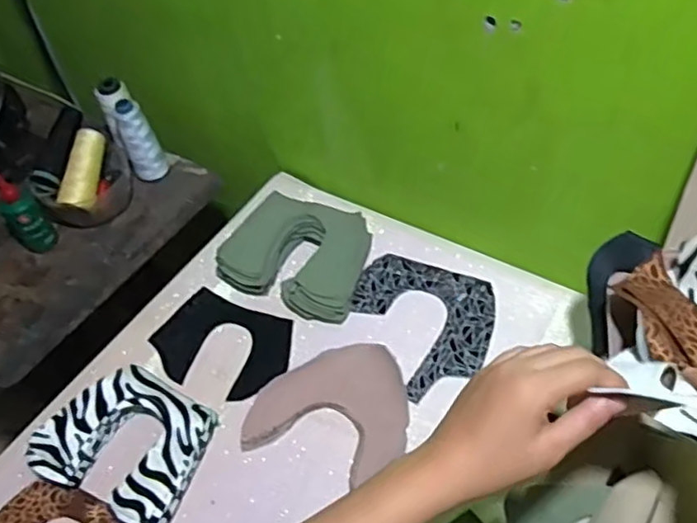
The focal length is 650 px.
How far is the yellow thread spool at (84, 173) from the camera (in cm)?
84.7
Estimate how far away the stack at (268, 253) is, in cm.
77.8
